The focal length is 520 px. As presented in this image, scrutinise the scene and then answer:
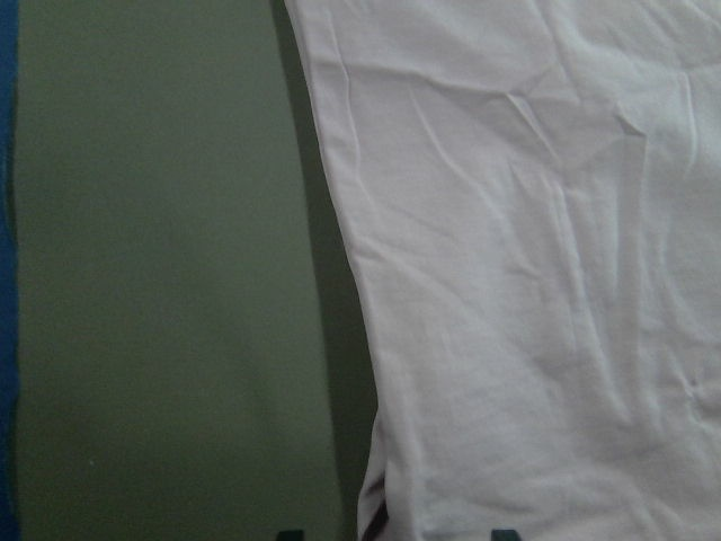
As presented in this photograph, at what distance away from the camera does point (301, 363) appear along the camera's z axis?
18.8 centimetres

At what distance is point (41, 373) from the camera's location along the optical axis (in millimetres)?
176

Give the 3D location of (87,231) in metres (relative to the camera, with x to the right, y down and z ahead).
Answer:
(-0.098, -0.015, 0.188)

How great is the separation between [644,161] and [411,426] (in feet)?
0.495

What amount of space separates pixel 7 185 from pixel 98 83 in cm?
5.1

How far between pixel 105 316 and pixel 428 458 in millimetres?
124

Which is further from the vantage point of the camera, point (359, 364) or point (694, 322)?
point (694, 322)

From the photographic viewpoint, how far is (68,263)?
184mm

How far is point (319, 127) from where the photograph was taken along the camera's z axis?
8.13 inches

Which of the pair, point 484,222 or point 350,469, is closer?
point 350,469

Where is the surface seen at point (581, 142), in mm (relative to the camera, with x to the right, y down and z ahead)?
(94, -56, 222)

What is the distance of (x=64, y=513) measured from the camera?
0.552 feet

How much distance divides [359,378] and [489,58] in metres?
0.146

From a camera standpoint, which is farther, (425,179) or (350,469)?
(425,179)

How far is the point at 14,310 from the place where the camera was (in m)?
0.178

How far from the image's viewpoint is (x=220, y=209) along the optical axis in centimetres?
19.6

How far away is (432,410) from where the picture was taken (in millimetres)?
191

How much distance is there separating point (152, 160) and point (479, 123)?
0.131 m

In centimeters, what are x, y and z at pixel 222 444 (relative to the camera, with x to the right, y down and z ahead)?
(-4.7, 5.8, 17.9)

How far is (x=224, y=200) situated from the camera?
197mm
